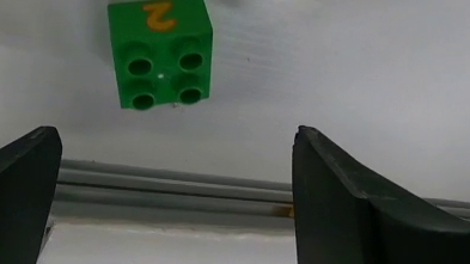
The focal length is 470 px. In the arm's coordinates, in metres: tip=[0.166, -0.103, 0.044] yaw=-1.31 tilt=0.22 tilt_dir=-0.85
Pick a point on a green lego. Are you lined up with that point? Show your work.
Green lego: at (160, 38)
Where the gripper would land: (151, 104)
Offset right in the image: about 0.005 m
Offset up in the image: about 0.027 m
Image right, in the arm's axes = (cos(yaw), sin(yaw)) = (cos(-1.31), sin(-1.31)) = (0.258, -0.966)
Image up, in the arm's axes = (-sin(yaw), cos(yaw)) = (0.966, 0.258)
Move = offset right * image right + offset up * image up = 0.005 * (0.258, -0.966) + 0.027 * (0.966, 0.258) = (0.027, 0.002) m
Goal = tip + move = (0.166, -0.103) + (0.027, 0.002) = (0.193, -0.101) m
Length of the move = sqrt(0.027^2 + 0.002^2) = 0.027 m
Lined up (within 0.02 m)? 0.027 >= 0.02, so no
